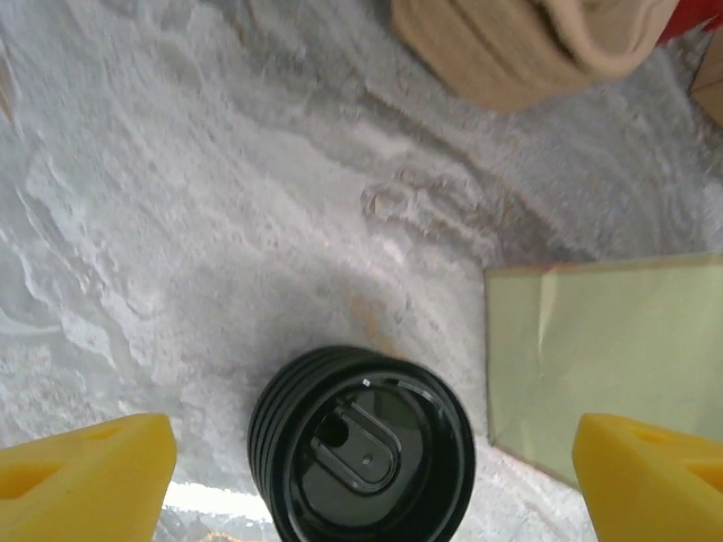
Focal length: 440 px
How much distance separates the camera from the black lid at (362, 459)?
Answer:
about 0.203 m
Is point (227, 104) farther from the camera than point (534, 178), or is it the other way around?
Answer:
point (534, 178)
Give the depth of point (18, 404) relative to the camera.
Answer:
about 0.194 m
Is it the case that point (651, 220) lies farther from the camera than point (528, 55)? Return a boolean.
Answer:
true
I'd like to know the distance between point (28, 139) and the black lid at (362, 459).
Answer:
about 0.210 m
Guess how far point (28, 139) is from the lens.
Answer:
about 0.199 m
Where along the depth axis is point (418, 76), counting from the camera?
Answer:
about 0.269 m
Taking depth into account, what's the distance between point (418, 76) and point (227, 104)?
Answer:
about 0.116 m
